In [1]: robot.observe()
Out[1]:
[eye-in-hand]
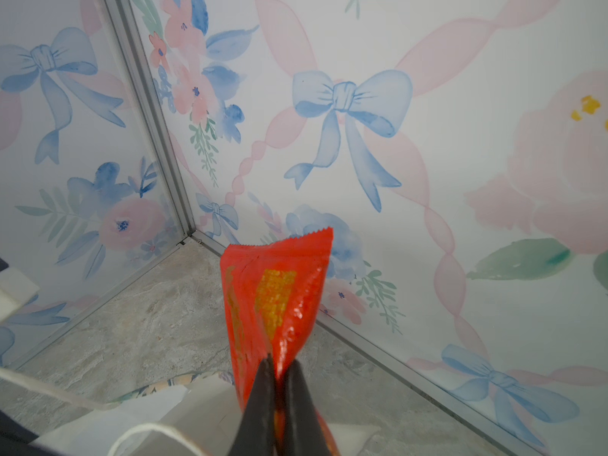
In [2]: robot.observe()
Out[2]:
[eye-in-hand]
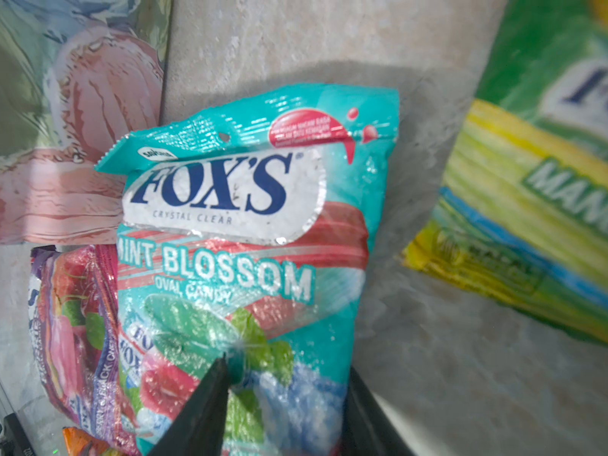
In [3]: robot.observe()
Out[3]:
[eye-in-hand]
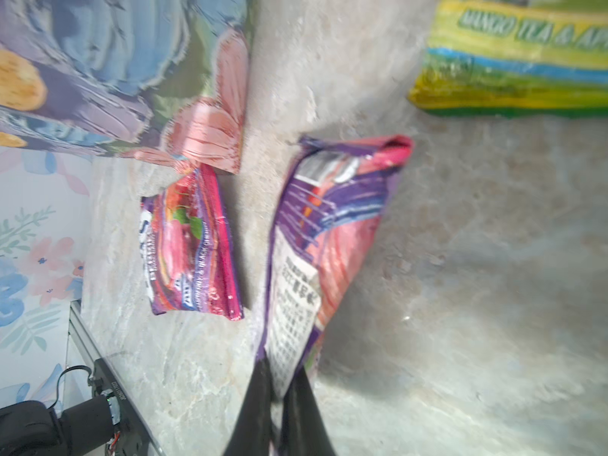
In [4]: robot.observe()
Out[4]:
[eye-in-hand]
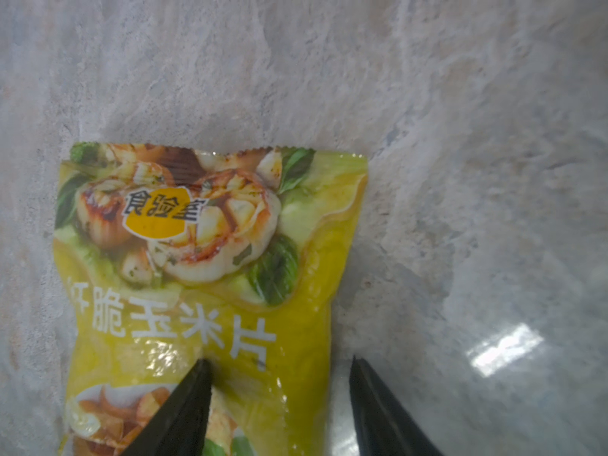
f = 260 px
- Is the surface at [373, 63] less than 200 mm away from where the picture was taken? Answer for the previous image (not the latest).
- Yep.
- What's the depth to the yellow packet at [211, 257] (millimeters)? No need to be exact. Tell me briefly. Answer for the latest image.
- Roughly 76 mm from the viewpoint.
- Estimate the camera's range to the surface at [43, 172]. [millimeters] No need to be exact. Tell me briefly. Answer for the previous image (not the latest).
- Approximately 469 mm.
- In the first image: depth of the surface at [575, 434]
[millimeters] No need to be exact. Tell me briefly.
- It's 357 mm away.
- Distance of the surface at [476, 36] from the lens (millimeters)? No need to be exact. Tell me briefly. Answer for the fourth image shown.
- The surface at [476, 36] sits about 83 mm away.
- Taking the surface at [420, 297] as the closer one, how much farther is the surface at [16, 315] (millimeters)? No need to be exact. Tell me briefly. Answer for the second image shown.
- The surface at [16, 315] is farther by 217 mm.
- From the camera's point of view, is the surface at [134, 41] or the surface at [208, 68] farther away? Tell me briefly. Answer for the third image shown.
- The surface at [208, 68], by depth.
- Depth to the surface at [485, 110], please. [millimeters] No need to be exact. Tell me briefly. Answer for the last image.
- 84 mm.
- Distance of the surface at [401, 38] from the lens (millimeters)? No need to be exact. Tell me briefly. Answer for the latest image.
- 89 mm from the camera.
